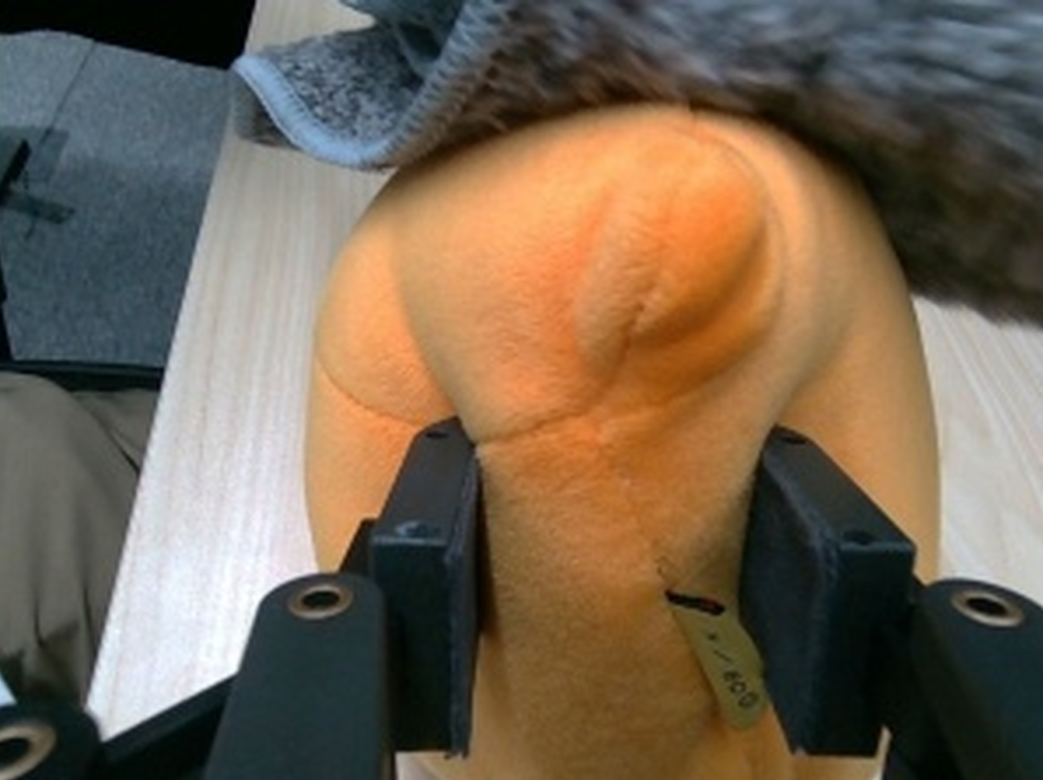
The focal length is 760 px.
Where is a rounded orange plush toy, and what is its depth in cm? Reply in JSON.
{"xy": [663, 222], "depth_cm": 7.6}
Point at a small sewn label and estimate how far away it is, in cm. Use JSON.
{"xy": [708, 620], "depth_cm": 8.7}
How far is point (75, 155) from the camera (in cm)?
126.0
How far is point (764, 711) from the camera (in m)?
0.089
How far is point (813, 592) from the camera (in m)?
0.073
